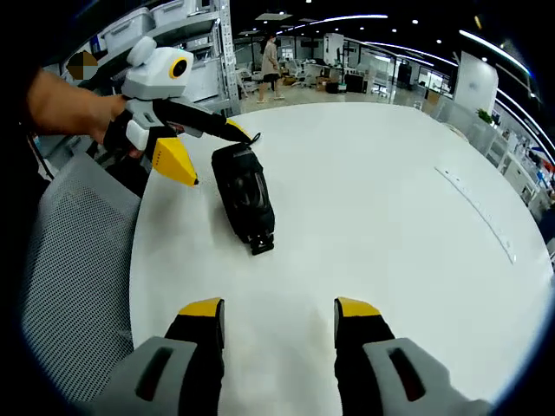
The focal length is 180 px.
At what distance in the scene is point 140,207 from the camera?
0.25 metres

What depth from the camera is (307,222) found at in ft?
0.70

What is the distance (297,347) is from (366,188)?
22.5 centimetres

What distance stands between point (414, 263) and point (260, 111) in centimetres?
55.0

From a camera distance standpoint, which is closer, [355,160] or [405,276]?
[405,276]

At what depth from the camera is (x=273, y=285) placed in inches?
6.49

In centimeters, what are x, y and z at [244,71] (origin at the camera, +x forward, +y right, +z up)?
(360.2, -92.8, 366.5)

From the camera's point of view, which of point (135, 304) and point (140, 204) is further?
point (140, 204)

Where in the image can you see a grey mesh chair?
(78, 259)

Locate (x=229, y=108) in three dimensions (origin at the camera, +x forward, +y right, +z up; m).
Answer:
(0.851, -0.281, 0.572)

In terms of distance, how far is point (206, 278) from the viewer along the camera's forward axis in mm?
170

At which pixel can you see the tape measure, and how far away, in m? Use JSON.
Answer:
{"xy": [244, 195], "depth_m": 0.160}

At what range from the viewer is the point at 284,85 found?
4.13 m

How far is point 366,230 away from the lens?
0.20m

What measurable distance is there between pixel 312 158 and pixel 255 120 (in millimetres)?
249

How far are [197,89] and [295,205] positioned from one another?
3.563 ft

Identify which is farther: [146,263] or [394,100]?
[394,100]

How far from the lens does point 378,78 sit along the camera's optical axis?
11.562 feet

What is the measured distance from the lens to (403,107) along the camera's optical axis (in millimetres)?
656
